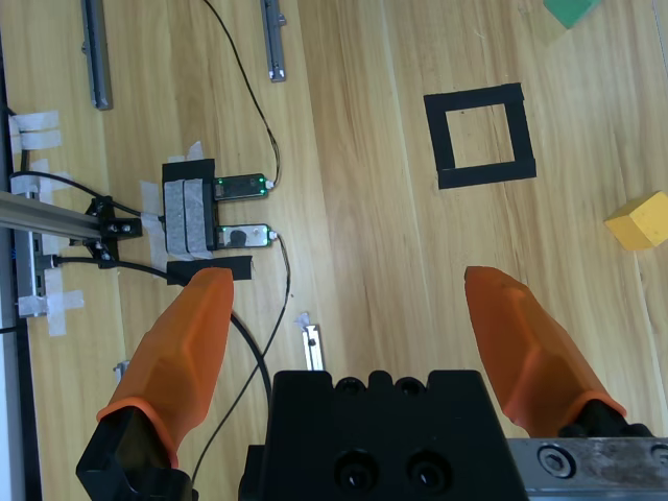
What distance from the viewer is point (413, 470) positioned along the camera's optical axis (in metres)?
0.065

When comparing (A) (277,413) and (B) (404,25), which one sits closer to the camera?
(A) (277,413)

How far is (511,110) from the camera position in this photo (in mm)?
426

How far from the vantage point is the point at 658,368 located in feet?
1.332

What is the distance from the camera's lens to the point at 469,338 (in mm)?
413

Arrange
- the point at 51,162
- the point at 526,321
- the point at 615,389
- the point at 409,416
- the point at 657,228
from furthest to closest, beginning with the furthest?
the point at 51,162 → the point at 615,389 → the point at 657,228 → the point at 526,321 → the point at 409,416

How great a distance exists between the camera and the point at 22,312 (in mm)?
415

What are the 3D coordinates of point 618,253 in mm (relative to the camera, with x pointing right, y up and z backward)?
(291, 6, -414)

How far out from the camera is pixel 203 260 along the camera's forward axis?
1.378 ft

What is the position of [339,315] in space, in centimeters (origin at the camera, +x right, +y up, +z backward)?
(0.6, -5.7, -41.7)

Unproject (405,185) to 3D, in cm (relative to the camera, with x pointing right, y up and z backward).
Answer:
(7.4, 7.6, -42.4)

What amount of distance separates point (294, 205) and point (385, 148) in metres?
0.111

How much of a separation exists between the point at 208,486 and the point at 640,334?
18.22 inches

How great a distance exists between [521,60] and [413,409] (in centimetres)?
46.5

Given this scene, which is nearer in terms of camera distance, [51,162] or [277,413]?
[277,413]

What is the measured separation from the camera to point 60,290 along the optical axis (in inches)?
16.66

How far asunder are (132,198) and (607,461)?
0.453m

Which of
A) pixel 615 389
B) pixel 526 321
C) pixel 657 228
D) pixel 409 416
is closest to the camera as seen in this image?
pixel 409 416

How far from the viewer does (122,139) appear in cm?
43.3

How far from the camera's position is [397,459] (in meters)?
0.066

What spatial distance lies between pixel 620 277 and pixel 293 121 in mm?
372

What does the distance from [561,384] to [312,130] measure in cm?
37.8

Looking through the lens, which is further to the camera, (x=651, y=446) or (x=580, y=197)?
(x=580, y=197)
